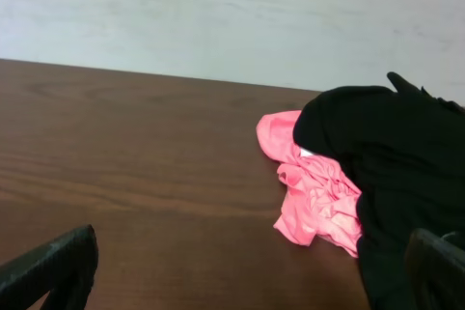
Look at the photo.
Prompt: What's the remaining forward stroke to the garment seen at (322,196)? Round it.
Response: 8 inches.

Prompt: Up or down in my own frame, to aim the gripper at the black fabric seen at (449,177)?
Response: Down.

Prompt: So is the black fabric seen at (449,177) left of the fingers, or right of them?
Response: Right.

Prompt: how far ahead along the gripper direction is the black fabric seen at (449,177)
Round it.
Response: 7 inches.

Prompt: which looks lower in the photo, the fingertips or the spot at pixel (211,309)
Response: The spot at pixel (211,309).

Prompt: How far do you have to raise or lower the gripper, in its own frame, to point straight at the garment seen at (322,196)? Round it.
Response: Down: 5 inches.

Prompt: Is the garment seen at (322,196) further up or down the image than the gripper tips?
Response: Up.

